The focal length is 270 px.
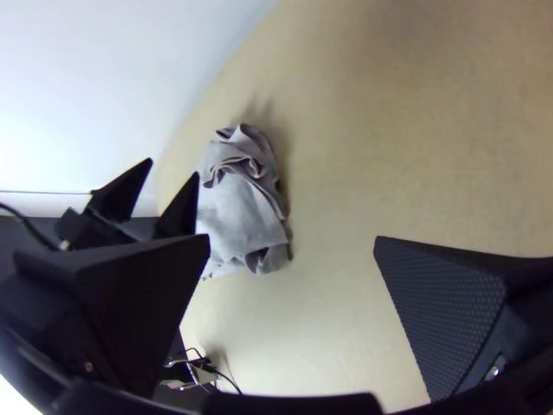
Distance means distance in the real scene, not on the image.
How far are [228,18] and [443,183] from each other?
0.437 metres

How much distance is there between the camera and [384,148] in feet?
0.735

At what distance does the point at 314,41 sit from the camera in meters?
0.278

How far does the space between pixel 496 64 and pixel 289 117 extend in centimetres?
25.0

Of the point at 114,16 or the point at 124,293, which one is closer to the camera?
the point at 124,293

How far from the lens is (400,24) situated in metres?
0.187

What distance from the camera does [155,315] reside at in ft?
0.233

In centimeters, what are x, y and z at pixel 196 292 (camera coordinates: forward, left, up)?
(64.4, 20.9, -22.5)

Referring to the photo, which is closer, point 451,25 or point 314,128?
point 451,25

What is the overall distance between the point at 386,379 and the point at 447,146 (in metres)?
0.246

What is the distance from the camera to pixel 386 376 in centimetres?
22.8

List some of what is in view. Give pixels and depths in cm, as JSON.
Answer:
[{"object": "shirt", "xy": [237, 210], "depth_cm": 37.4}]

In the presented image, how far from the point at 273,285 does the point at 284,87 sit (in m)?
0.278

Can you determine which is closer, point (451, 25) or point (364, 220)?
point (451, 25)

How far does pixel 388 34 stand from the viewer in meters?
0.200

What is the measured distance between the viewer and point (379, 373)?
0.235 m

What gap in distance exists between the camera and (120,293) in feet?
0.187

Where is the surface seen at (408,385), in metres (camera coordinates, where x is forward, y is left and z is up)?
(0.206, -0.132, -0.194)
